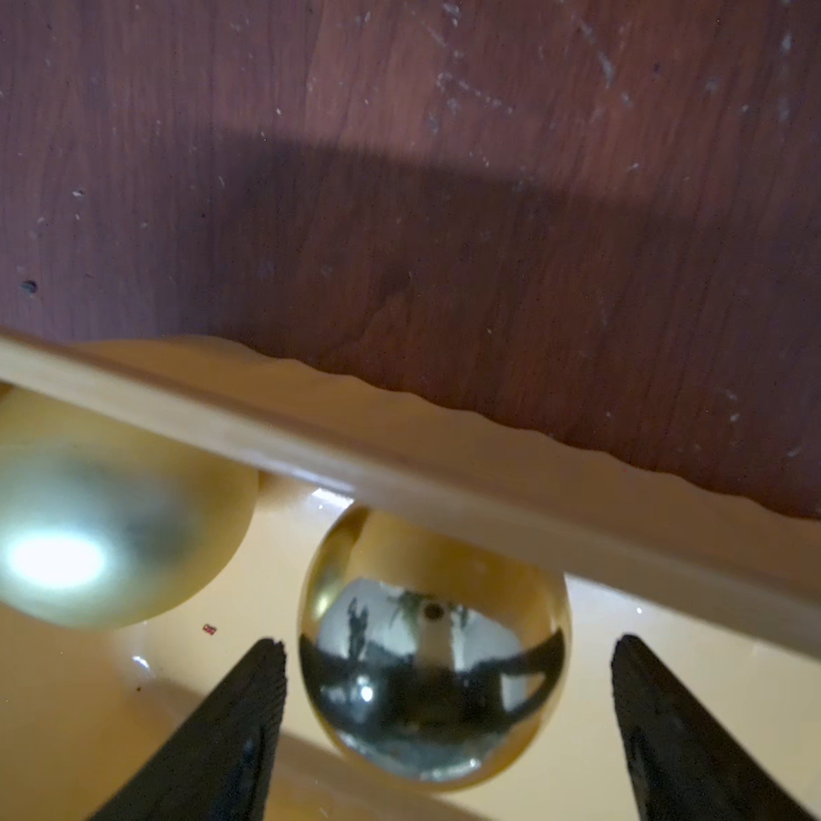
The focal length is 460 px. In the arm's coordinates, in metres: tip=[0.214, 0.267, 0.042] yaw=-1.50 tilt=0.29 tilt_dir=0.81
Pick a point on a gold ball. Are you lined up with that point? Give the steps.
Gold ball: at (434, 625)
Where the gripper would land: (453, 666)
Offset right in the picture ≈ -0.001 m
Offset up in the picture ≈ 0.018 m
Picture right, in the arm's axes = (cos(yaw), sin(yaw)) = (cos(-1.50), sin(-1.50)) = (0.071, -0.997)
Picture up, in the arm's axes = (-sin(yaw), cos(yaw)) = (0.997, 0.071)
Move = offset right × picture right + offset up × picture up = -0.001 × (0.071, -0.997) + 0.018 × (0.997, 0.071) = (0.018, 0.002) m
Target = tip + move = (0.214, 0.267) + (0.018, 0.002) = (0.232, 0.269) m
Distance to move = √(0.018² + 0.002²) = 0.018 m
Lined up (within 0.02 m)? 0.018 < 0.02, so yes
